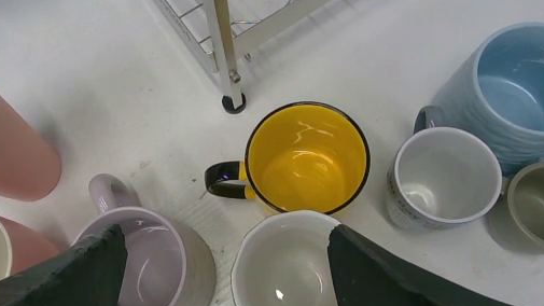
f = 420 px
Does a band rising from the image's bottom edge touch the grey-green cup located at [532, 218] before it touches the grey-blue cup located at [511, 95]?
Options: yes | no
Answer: yes
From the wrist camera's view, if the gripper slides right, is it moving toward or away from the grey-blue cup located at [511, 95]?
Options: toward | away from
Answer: toward
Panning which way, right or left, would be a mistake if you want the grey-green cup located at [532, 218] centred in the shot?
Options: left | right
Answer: left
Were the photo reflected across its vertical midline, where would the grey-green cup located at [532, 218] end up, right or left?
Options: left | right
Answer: left
